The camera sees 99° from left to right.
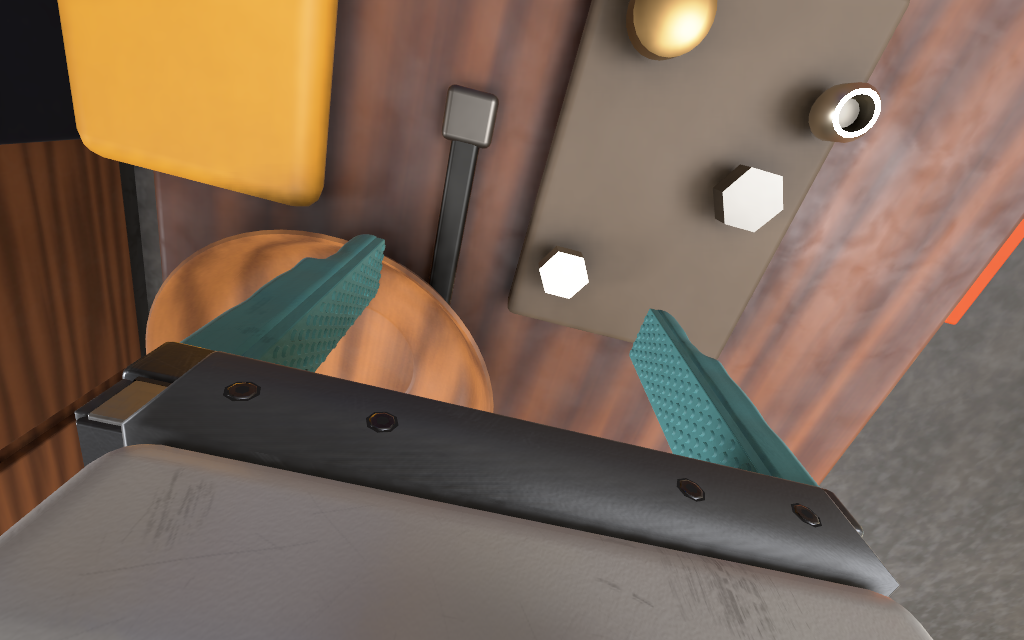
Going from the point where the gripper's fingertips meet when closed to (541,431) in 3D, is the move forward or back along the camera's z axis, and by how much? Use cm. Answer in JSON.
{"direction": "back", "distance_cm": 11.0}

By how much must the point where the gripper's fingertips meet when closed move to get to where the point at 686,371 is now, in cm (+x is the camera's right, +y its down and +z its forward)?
(5.5, 2.5, -4.4)

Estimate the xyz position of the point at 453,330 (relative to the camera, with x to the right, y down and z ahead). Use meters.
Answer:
(-0.046, 0.008, 0.346)

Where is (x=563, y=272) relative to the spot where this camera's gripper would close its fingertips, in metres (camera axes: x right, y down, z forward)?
(0.035, -0.025, 0.121)

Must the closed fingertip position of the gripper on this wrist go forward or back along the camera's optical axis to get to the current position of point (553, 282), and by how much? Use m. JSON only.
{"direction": "forward", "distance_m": 0.125}

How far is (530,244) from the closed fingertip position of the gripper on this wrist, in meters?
0.147

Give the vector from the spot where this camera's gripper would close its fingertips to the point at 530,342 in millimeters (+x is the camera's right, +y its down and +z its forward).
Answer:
(15, 28, 201)

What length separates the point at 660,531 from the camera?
62 millimetres

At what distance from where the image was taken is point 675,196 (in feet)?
1.006

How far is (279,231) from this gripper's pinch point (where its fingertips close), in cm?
17.9

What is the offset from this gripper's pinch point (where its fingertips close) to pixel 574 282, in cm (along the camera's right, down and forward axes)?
(4.3, -1.8, 12.4)

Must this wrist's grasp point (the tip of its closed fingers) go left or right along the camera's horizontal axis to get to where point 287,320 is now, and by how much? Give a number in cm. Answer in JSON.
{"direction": "left", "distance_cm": 5.4}

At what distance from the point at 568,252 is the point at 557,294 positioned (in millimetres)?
31

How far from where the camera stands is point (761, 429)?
0.385ft

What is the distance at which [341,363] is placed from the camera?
1.276 feet

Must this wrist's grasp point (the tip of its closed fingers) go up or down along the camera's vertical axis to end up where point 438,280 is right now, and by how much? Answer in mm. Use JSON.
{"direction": "up", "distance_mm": 23}

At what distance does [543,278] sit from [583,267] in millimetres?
28

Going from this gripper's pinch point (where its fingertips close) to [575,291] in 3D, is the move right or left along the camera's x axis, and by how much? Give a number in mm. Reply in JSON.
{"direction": "right", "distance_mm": 44}

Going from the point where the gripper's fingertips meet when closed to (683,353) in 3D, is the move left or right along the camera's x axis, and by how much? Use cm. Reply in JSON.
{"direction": "right", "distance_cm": 5.8}

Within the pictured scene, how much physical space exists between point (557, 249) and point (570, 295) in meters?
0.034
